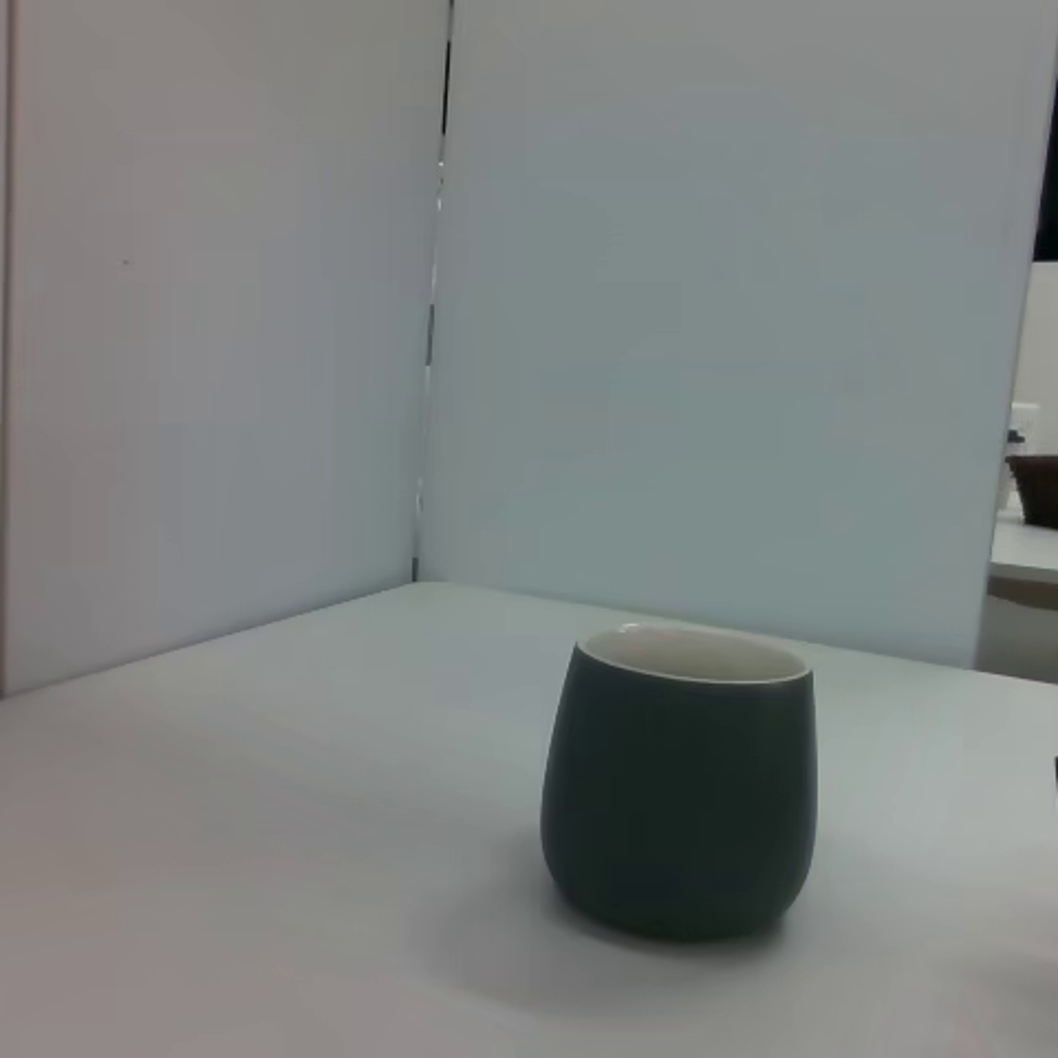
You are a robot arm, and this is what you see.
[INFO] width of the rounded slate-grey ceramic cup in scene: 9 cm.
